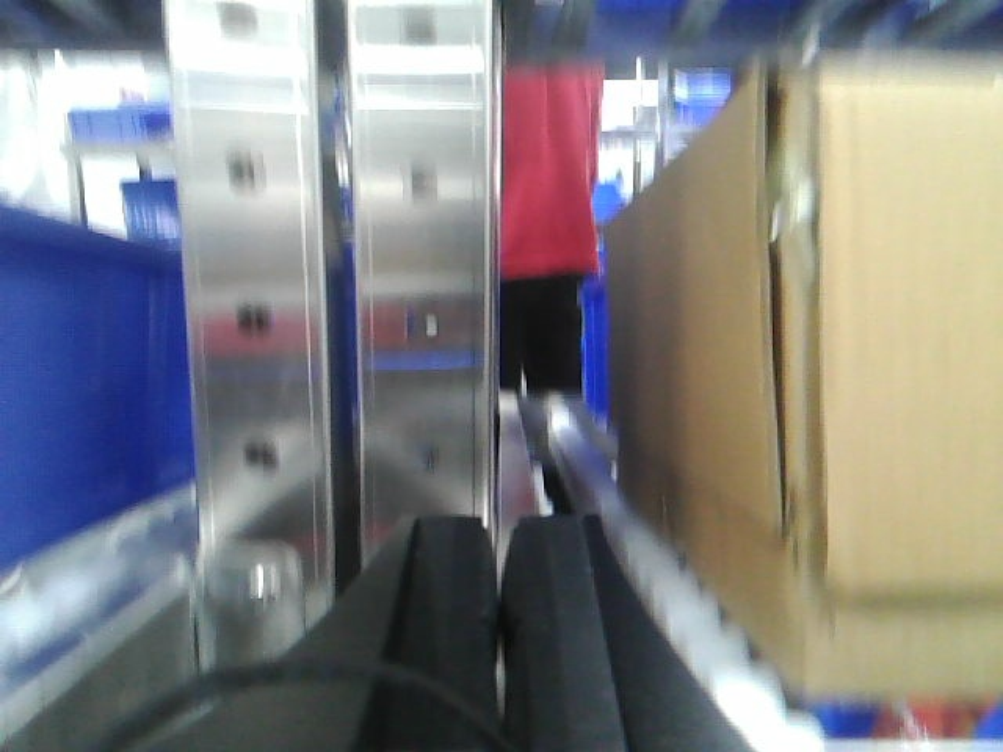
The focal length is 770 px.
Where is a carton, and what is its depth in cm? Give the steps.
Pixel: (806, 278)
Edges: (803, 69), (803, 691)
Size in pixels = 691 - 69 = 622 px
Actual size ≈ 21.5 cm
Distance = focal length × actual size / size in pixels = 770 × 21.5 / 622 = 26.6 cm
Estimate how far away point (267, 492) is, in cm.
28.2
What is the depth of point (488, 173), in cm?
26.6
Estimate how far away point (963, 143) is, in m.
0.24
